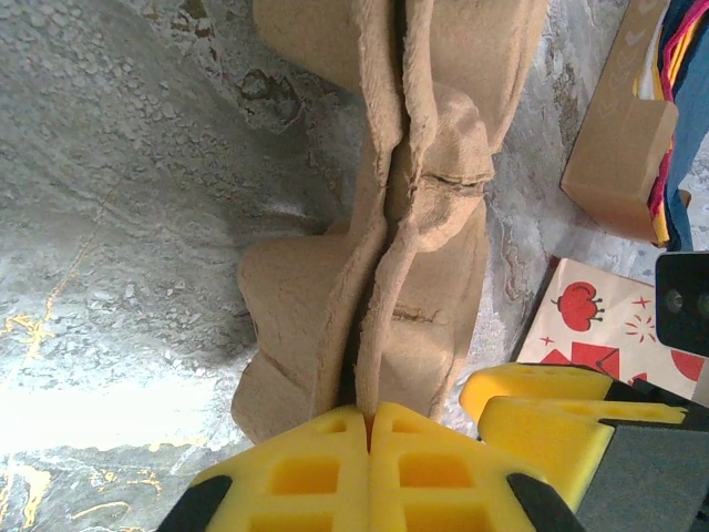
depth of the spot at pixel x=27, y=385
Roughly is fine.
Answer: 10 cm
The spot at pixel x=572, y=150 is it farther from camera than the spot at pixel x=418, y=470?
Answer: yes
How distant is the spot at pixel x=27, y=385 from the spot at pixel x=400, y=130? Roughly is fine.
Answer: 11 cm
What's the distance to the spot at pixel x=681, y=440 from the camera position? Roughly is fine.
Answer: 13 cm
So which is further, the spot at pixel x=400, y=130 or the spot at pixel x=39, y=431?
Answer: the spot at pixel x=39, y=431
